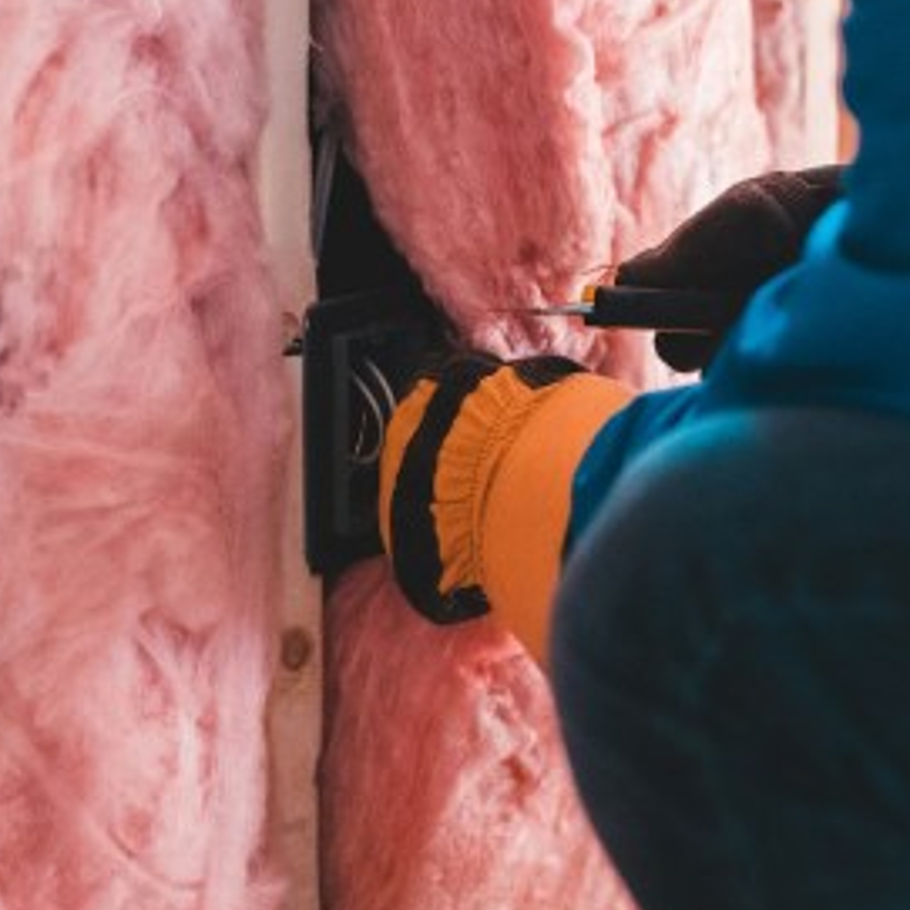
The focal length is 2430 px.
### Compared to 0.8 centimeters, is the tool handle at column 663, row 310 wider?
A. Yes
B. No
A

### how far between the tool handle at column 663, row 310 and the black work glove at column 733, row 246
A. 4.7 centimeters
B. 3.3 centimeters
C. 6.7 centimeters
A

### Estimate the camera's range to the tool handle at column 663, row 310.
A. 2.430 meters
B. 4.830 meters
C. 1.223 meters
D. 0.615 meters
C

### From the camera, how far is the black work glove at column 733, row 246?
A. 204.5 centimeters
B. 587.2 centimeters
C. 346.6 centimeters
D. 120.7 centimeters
D

